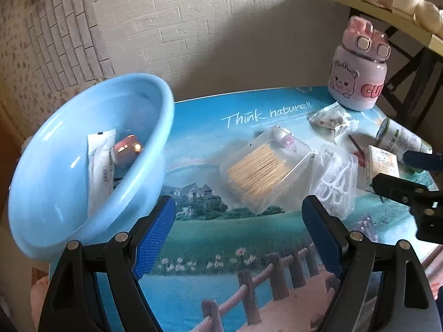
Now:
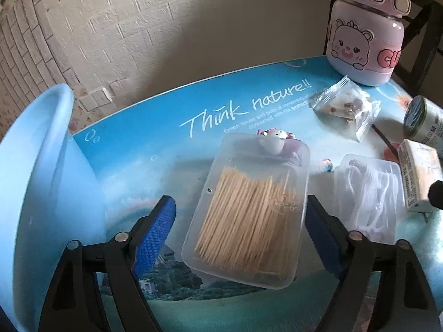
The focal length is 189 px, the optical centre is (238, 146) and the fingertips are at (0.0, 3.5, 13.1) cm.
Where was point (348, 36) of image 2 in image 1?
[341, 73]
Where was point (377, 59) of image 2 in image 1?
[361, 91]
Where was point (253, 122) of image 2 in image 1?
[268, 124]
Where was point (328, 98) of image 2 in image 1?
[320, 115]
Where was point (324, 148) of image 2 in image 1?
[311, 144]
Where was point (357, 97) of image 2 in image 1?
[340, 116]
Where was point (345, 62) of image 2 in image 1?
[338, 92]
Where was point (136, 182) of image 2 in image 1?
[188, 149]
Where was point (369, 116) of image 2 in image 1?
[347, 129]
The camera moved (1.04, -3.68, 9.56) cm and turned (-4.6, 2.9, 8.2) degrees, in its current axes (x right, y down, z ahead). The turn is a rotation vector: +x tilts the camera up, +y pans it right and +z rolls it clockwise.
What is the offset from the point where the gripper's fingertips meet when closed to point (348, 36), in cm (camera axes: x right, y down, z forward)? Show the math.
In image 1: (341, 73)
Lens distortion: too large to triangulate
Depth ≈ 16.1 cm
Right of the camera ≈ 12.4 cm
Down from the camera ≈ -12.5 cm
Offset = (right, down, depth) - fingertips = (12.4, -12.5, 16.1) - (0.0, 3.5, 13.1) = (12.4, -16.0, 3.0) cm
Between the fingers? no
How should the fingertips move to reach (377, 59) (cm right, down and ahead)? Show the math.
In image 1: (361, 91)
Lens distortion: too large to triangulate
Depth ≈ 15.7 cm
Right of the camera ≈ 16.0 cm
Down from the camera ≈ -10.0 cm
Offset = (right, down, depth) - fingertips = (16.0, -10.0, 15.7) - (0.0, 3.5, 13.1) = (16.0, -13.5, 2.6) cm
Between the fingers? no
